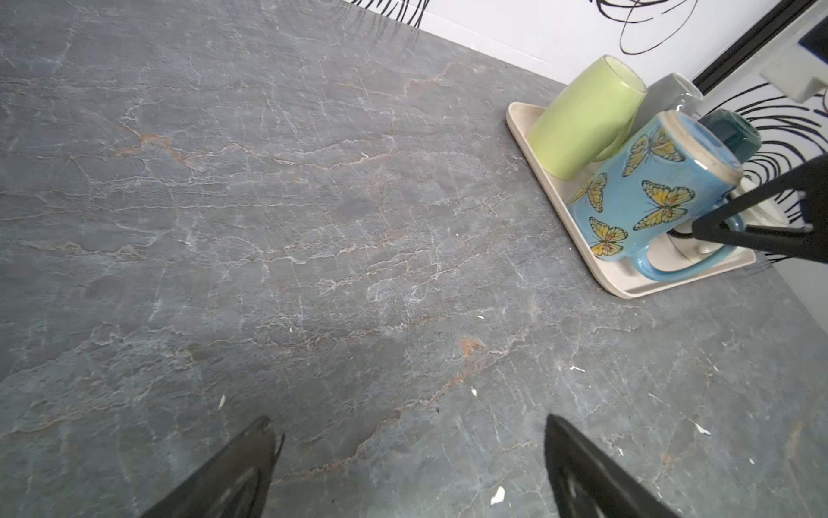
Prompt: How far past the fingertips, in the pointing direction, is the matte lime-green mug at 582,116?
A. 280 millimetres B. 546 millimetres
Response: A

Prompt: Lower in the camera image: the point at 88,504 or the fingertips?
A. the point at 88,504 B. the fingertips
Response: A

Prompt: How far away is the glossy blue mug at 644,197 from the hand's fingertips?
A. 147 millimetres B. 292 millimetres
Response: B

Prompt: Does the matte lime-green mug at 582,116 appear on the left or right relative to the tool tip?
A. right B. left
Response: A

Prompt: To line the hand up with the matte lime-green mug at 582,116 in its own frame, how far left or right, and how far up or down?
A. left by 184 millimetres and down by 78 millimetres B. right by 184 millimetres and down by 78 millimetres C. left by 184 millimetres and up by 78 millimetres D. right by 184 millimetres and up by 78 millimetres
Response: D

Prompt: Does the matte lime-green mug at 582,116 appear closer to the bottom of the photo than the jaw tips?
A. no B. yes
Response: A

